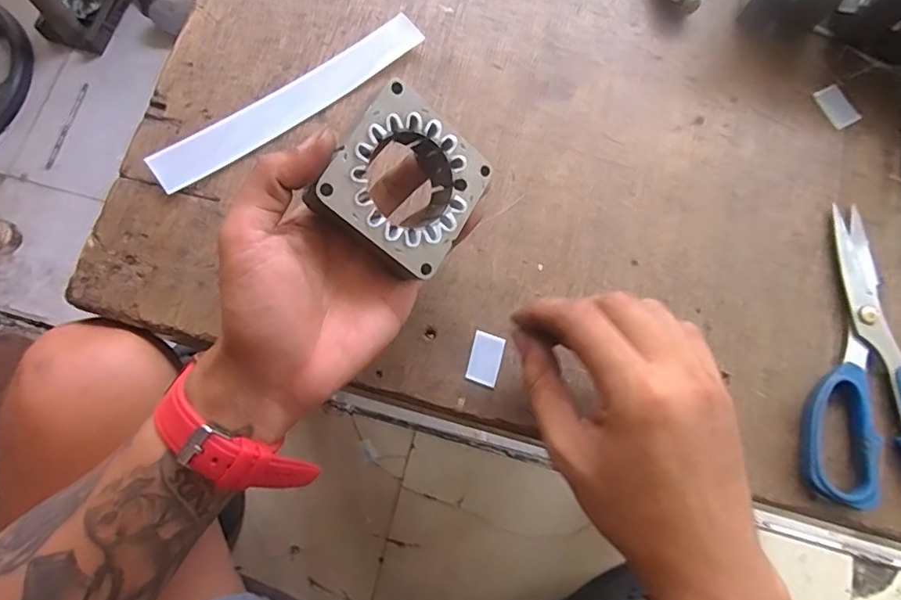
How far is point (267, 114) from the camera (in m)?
0.374
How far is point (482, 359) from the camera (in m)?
0.329
